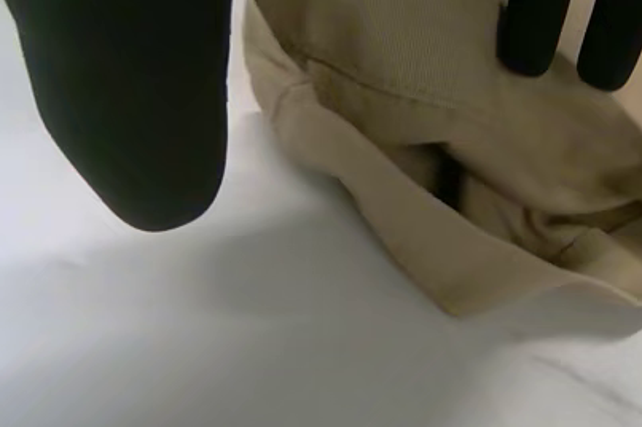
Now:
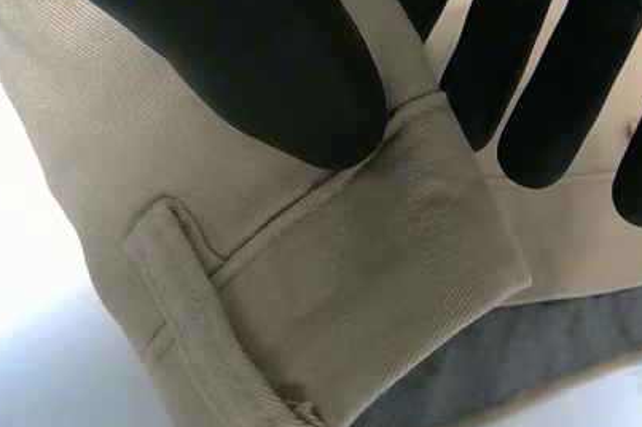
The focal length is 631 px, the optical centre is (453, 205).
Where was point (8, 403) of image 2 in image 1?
out of view
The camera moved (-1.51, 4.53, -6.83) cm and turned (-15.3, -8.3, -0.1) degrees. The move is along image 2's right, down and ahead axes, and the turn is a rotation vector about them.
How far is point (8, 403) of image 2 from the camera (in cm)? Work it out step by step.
Match in image 1: out of view, so can't triangulate
Depth by eye ~ 13.5 cm
